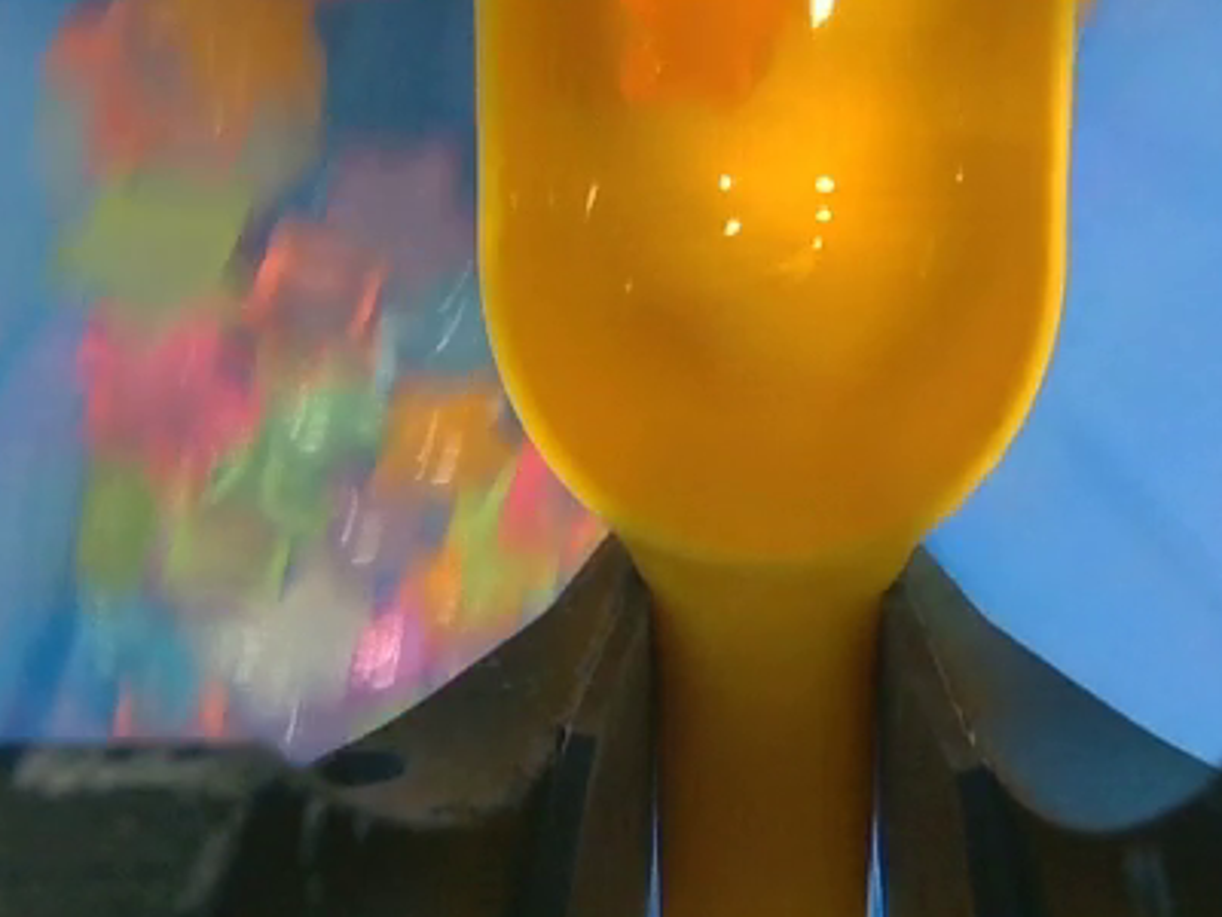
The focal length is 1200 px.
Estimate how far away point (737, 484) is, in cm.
11.4
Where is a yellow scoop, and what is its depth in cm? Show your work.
Position in the image: (777, 310)
Endpoints: (505, 369), (1040, 369)
Size in the image = 1040 - 505 = 535 px
Real size ≈ 5.3 cm
Distance = focal length * real size / size in the image = 1200 * 5.3 / 535 = 11.9 cm
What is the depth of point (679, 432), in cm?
11.5
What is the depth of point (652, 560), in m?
0.115
